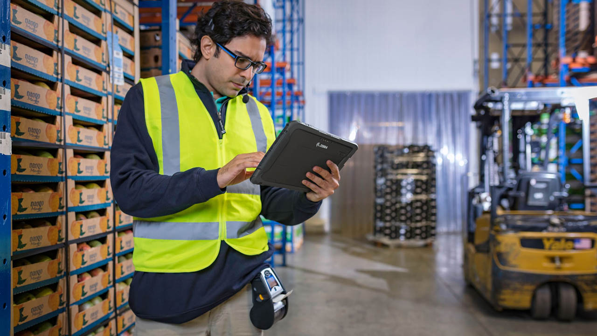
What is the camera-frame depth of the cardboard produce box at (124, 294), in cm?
317.0
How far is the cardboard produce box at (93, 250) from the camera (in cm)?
276.6
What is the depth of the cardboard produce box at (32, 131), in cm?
233.0
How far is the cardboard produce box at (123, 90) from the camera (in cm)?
316.4
